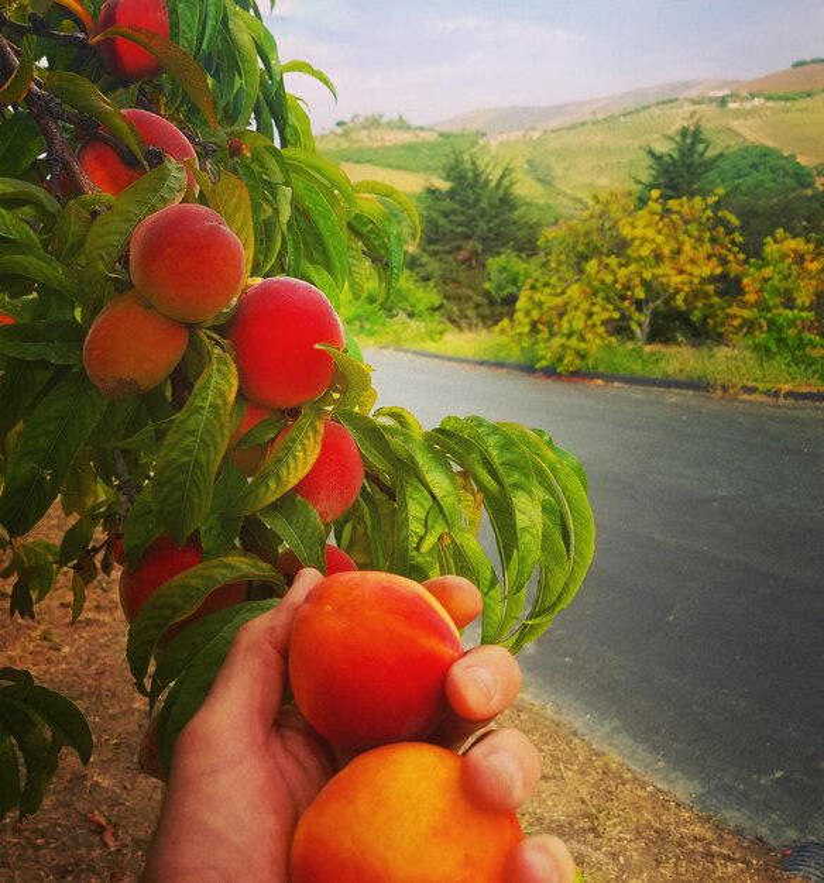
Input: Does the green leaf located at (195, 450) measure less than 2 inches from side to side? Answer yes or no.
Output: yes
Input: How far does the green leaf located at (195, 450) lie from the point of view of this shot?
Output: about 24.0 inches
